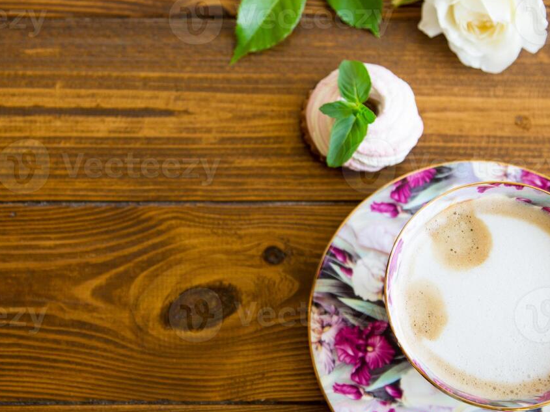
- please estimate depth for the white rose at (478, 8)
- Estimated at 337mm.
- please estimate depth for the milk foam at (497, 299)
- Estimated at 304mm.
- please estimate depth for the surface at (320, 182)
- Estimated at 359mm.
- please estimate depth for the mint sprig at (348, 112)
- Estimated at 317mm.
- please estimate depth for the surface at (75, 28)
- Estimated at 368mm.
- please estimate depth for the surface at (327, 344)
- Estimated at 330mm.
